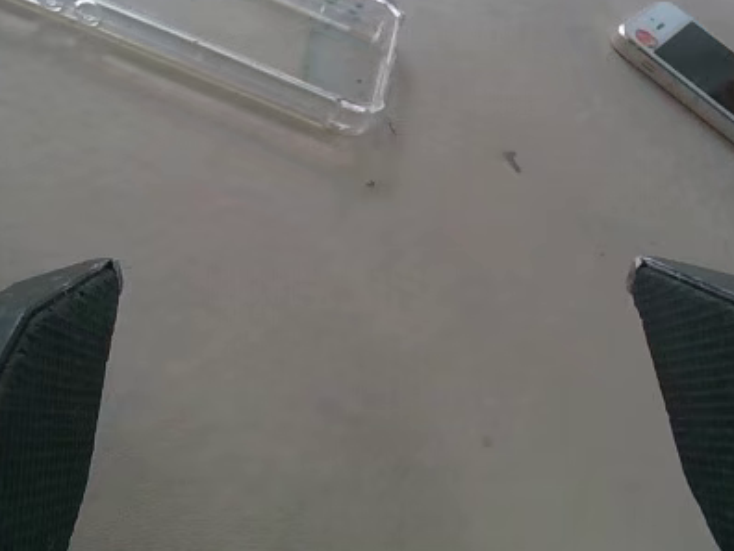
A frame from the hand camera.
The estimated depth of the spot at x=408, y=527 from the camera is 14.7 cm.
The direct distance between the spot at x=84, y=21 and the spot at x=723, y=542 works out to 19.1 cm.
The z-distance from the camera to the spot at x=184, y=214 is 17.2 cm.
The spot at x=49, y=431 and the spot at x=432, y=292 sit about 12.5 cm from each other.
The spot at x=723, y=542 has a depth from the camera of 8.3 cm.
